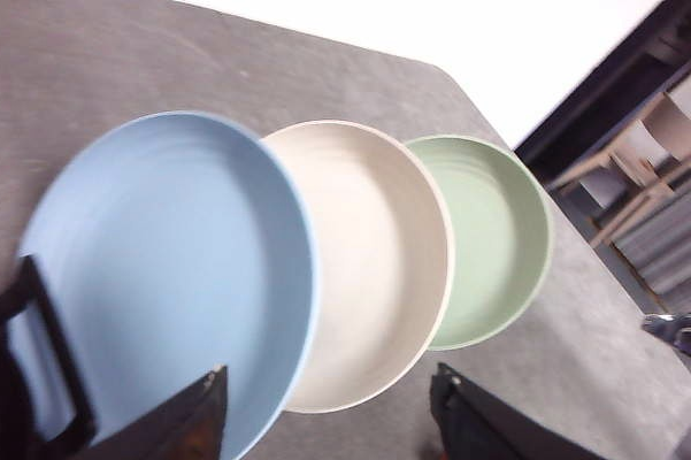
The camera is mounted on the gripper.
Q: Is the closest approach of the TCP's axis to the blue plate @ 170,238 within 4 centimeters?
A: no
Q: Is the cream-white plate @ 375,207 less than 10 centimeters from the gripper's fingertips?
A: no
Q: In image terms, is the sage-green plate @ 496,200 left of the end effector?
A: no
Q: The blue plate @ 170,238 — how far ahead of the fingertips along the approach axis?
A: 18.5 centimeters
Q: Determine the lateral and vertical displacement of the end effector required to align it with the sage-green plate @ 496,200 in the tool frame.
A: right 15.4 centimeters, down 3.3 centimeters
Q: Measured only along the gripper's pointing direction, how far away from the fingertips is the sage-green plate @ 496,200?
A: 37.0 centimeters
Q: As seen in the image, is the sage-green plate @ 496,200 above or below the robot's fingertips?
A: above
